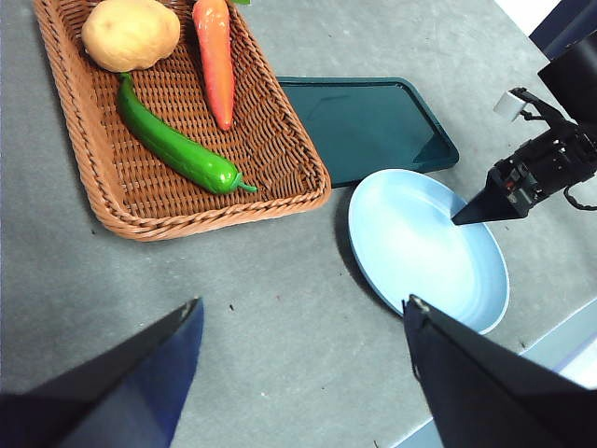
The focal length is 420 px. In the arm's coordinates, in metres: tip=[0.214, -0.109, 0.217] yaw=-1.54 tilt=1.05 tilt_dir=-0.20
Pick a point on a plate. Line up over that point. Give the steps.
Plate: at (429, 247)
Going straight down, the gripper lands at: (197, 435)
Gap right in the image ≈ 0.222 m
Gap up in the image ≈ 0.198 m
Image right, in the arm's axes = (cos(yaw), sin(yaw)) = (cos(-1.54), sin(-1.54)) = (0.031, -1.000)
Image up, in the arm's axes = (-sin(yaw), cos(yaw)) = (1.000, 0.031)
Move = gap right × image right + gap up × image up = 0.222 × (0.031, -1.000) + 0.198 × (1.000, 0.031) = (0.205, -0.216) m
Target = tip + move = (0.214, -0.109) + (0.205, -0.216) = (0.419, -0.325) m
Length of the move = √(0.205² + (-0.216)²) = 0.298 m
Already lined up (within 0.02 m)? 0.298 ≥ 0.02, so no
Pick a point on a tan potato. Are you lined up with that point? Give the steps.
Tan potato: at (131, 33)
Going straight down, the gripper lands at: (197, 435)
Gap right in the image ≈ -0.115 m
Gap up in the image ≈ 0.308 m
Image right, in the arm's axes = (cos(yaw), sin(yaw)) = (cos(-1.54), sin(-1.54)) = (0.031, -1.000)
Image up, in the arm's axes = (-sin(yaw), cos(yaw)) = (1.000, 0.031)
Move = gap right × image right + gap up × image up = -0.115 × (0.031, -1.000) + 0.308 × (1.000, 0.031) = (0.304, 0.125) m
Target = tip + move = (0.214, -0.109) + (0.304, 0.125) = (0.518, 0.016) m
Length of the move = √(0.304² + 0.125²) = 0.329 m
Lined up (within 0.02 m)? 0.329 ≥ 0.02, so no
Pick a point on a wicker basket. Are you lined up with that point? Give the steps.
Wicker basket: at (296, 157)
Going straight down, the gripper lands at: (197, 435)
Gap right in the image ≈ 0.050 m
Gap up in the image ≈ 0.231 m
Image right, in the arm's axes = (cos(yaw), sin(yaw)) = (cos(-1.54), sin(-1.54)) = (0.031, -1.000)
Image up, in the arm's axes = (-sin(yaw), cos(yaw)) = (1.000, 0.031)
Move = gap right × image right + gap up × image up = 0.050 × (0.031, -1.000) + 0.231 × (1.000, 0.031) = (0.233, -0.043) m
Target = tip + move = (0.214, -0.109) + (0.233, -0.043) = (0.447, -0.152) m
Length of the move = √(0.233² + (-0.043)²) = 0.237 m
Lined up (within 0.02 m)? 0.237 ≥ 0.02, so no
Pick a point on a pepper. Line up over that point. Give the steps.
Pepper: at (173, 139)
Going straight down, the gripper lands at: (197, 435)
Gap right in the image ≈ -0.059 m
Gap up in the image ≈ 0.215 m
Image right, in the arm's axes = (cos(yaw), sin(yaw)) = (cos(-1.54), sin(-1.54)) = (0.031, -1.000)
Image up, in the arm's axes = (-sin(yaw), cos(yaw)) = (1.000, 0.031)
Move = gap right × image right + gap up × image up = -0.059 × (0.031, -1.000) + 0.215 × (1.000, 0.031) = (0.213, 0.066) m
Target = tip + move = (0.214, -0.109) + (0.213, 0.066) = (0.427, -0.043) m
Length of the move = √(0.213² + 0.066²) = 0.223 m
Already lined up (within 0.02 m)? 0.223 ≥ 0.02, so no
